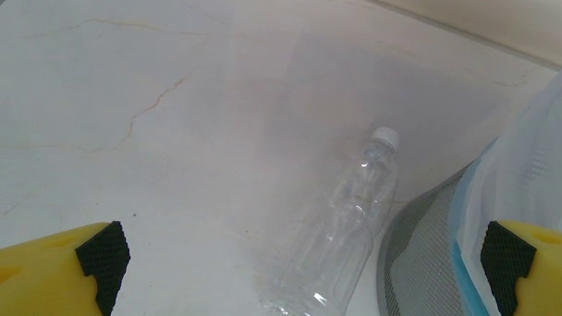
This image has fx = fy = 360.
hmm, the white cap... left of my hand or right? Answer: Right
If we only count the gripper's forward direction, how far is the white cap from the fingertips? (Unit: cm) Answer: 25.9cm
